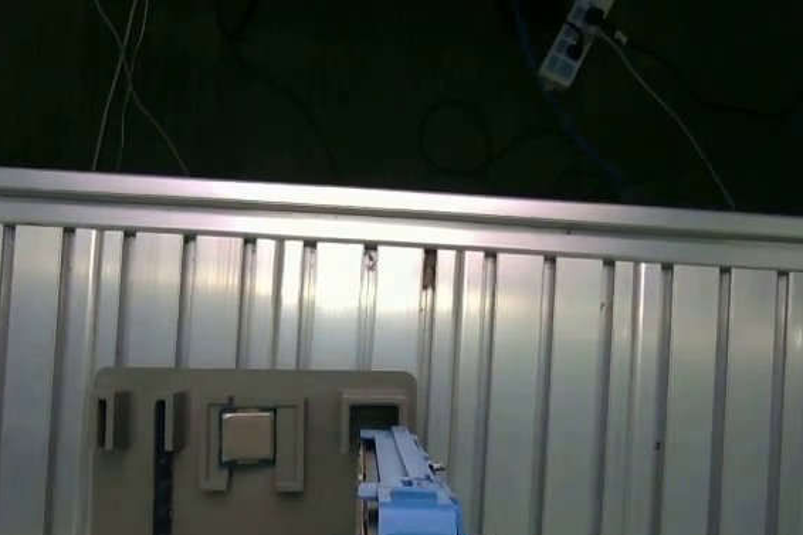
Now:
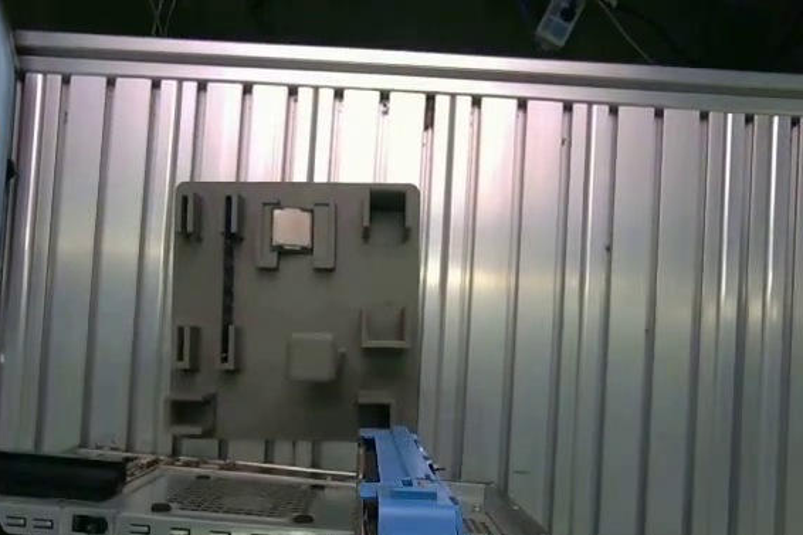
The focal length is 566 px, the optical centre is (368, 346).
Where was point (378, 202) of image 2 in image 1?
[361, 404]
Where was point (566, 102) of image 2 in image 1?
[607, 259]
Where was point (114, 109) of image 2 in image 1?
[14, 264]
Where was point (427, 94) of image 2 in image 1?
[426, 247]
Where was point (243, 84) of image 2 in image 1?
[183, 234]
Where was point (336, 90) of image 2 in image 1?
[307, 241]
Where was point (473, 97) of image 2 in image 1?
[486, 251]
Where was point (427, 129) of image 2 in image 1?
[426, 291]
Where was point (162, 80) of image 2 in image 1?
[76, 228]
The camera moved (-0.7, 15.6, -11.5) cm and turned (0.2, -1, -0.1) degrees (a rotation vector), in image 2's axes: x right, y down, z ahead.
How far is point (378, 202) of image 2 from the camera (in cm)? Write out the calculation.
In image 1: (361, 404)
Lens distortion: small
With the camera's turn undone = (361, 404) rotated by (-0.2, 1, 0.1) degrees = (371, 406)
Disparity in y = 406 − 202 = 204 px
Pixels from centre = 406 − 346 = 60 px
Depth = (focal length × move down − pixels from centre × move ahead) ÷ disparity = (566 × 15.6 − 60 × (-11.5)) ÷ 204 = (8829.6 − (-690)) ÷ 204 = 9519.6 ÷ 204 = 46.7 cm
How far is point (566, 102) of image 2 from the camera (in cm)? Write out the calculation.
In image 1: (607, 259)
Lens distortion: small
With the camera's turn undone = (607, 259) rotated by (-0.2, 1, 0.1) degrees = (619, 261)
Disparity in y = 261 − 102 = 159 px
Pixels from centre = 261 − 346 = -85 px
Depth = (focal length × move down − pixels from centre × move ahead) ÷ disparity = (566 × 15.6 − (-85) × (-11.5)) ÷ 159 = (8829.6 − 977.5) ÷ 159 = 7852.1 ÷ 159 = 49.4 cm
